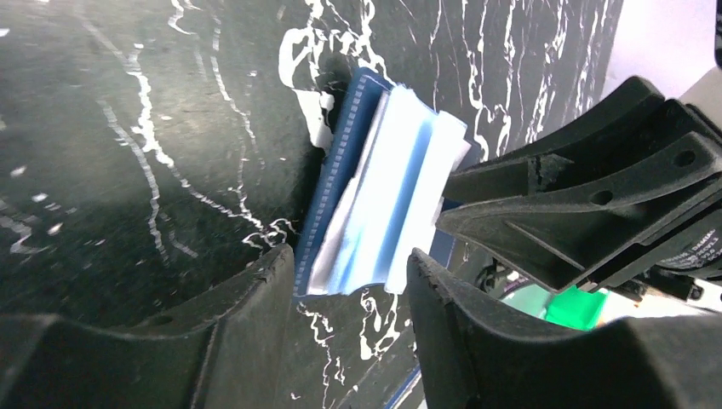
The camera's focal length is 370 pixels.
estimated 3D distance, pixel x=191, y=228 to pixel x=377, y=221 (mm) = 81
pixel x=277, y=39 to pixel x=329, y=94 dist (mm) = 31
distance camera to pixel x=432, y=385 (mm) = 103
